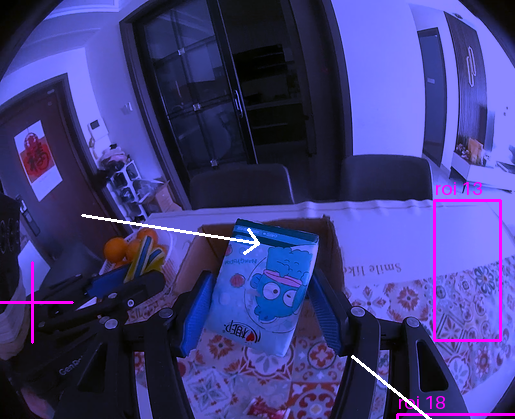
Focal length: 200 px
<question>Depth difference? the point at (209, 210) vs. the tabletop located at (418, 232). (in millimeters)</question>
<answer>about 285 millimetres</answer>
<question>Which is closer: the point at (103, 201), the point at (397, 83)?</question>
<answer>the point at (397, 83)</answer>
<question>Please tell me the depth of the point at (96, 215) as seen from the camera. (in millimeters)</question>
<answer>about 1502 millimetres</answer>
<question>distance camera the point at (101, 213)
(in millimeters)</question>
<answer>about 1561 millimetres</answer>
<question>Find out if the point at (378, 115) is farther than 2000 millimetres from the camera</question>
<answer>no</answer>
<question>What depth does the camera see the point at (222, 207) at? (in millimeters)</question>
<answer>about 686 millimetres</answer>
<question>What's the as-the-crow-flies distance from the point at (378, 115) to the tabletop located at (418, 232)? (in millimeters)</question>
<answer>about 1004 millimetres</answer>
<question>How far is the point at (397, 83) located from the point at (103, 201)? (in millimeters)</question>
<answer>about 2667 millimetres</answer>
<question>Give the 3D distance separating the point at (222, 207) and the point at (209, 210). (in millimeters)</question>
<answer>about 51 millimetres</answer>
